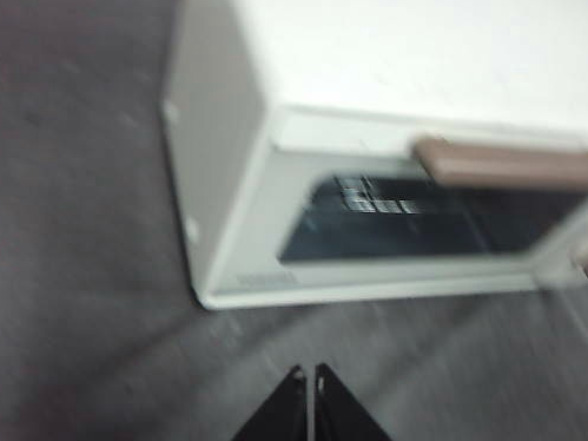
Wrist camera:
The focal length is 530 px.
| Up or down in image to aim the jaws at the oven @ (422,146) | up |
